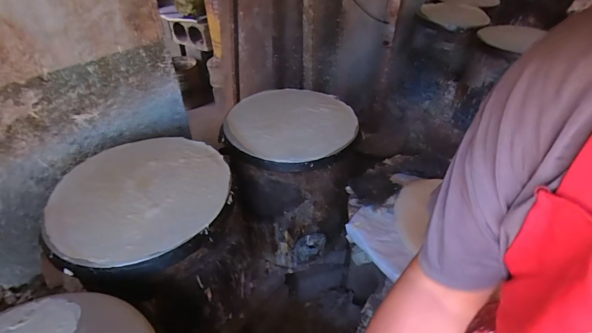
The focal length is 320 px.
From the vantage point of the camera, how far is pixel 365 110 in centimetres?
231.0

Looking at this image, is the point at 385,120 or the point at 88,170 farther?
the point at 385,120

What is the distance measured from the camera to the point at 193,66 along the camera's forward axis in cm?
232.5

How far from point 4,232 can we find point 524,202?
103.9 cm

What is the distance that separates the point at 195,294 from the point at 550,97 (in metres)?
0.689

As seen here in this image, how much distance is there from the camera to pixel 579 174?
0.627 feet

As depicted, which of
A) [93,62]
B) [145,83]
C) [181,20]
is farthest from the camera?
[181,20]

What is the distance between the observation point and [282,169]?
2.613 ft

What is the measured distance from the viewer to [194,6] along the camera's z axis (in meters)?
2.197

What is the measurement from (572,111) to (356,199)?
76.8 centimetres

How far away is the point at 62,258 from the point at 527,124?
69.5cm

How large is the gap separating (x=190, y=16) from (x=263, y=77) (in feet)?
2.520

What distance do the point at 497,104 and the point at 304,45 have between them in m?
1.606

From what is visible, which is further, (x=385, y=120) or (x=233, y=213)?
(x=385, y=120)

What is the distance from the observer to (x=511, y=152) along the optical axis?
23.2 centimetres

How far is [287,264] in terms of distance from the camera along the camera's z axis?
1.083 m

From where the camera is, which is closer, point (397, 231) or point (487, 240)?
point (487, 240)

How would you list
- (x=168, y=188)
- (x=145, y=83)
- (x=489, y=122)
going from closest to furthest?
(x=489, y=122) → (x=168, y=188) → (x=145, y=83)

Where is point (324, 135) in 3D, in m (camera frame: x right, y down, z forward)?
(0.075, -0.081, 0.847)

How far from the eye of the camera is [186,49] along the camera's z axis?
2407 mm

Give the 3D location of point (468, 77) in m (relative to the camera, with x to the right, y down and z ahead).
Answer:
(0.870, -0.448, 1.618)

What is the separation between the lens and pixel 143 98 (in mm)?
906

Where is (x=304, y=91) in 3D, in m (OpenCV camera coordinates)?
(0.027, -0.246, 1.051)
